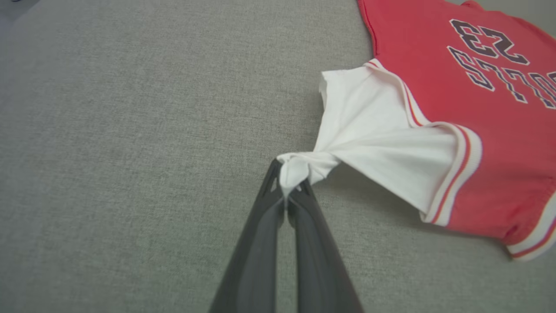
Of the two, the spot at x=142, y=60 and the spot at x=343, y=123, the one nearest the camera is the spot at x=343, y=123.
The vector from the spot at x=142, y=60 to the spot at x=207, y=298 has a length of 18.5 centimetres.
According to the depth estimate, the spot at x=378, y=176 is 12.0 centimetres from the camera.
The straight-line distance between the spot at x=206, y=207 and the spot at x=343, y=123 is 10.4 centimetres.
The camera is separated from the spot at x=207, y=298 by 11.4 centimetres.
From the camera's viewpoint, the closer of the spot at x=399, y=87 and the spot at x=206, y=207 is the spot at x=206, y=207.
